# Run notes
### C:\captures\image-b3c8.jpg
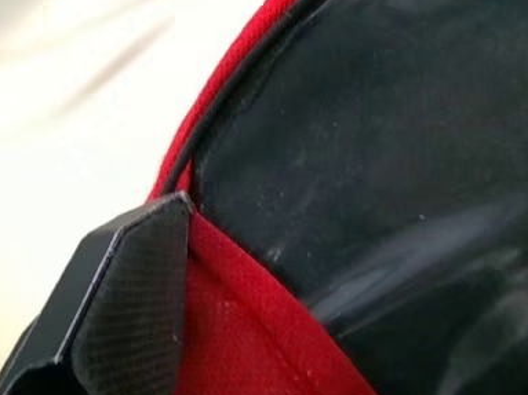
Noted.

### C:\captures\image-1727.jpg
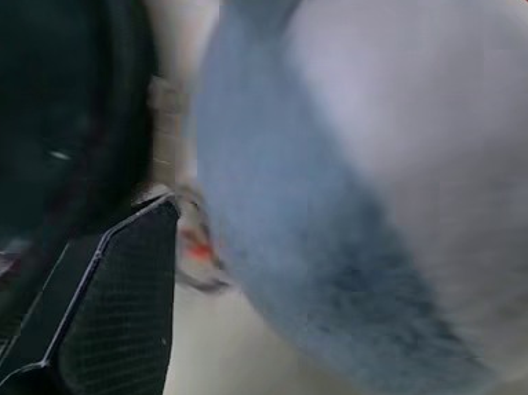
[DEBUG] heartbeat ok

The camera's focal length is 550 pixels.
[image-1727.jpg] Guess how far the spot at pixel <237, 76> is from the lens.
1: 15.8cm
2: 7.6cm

2

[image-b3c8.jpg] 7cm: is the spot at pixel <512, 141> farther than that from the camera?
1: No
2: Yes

2

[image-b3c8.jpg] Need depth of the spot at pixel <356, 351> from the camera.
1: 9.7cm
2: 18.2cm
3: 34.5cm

1

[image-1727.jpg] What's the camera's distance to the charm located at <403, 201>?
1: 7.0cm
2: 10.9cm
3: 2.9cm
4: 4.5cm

1

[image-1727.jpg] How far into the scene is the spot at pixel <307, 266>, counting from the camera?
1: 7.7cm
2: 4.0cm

1

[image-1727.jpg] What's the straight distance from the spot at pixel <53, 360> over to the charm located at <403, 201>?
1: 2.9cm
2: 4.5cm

2

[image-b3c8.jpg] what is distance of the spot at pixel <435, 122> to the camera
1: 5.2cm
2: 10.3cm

2

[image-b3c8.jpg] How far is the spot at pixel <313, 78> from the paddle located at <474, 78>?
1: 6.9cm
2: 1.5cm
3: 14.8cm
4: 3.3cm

4

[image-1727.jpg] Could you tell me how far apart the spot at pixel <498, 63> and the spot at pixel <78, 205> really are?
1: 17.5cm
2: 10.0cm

2

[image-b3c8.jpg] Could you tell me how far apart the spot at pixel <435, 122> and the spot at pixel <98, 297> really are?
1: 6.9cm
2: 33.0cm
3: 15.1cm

1

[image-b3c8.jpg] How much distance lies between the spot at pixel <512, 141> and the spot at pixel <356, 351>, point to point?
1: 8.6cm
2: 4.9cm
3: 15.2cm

2

